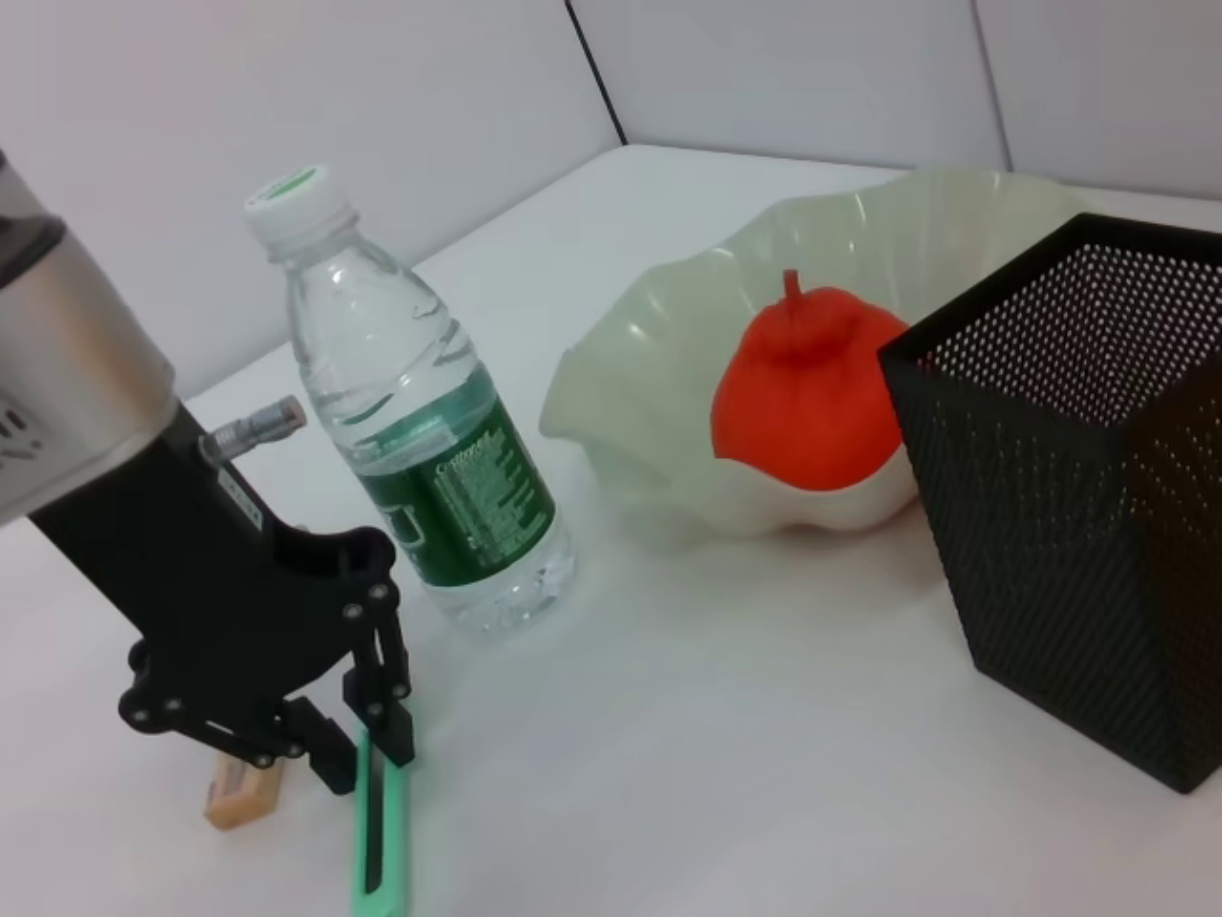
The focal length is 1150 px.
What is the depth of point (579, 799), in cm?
35.4
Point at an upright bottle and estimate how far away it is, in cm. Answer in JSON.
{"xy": [413, 449], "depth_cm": 39.3}
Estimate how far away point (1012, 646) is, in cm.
30.7
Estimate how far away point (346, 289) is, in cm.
38.0
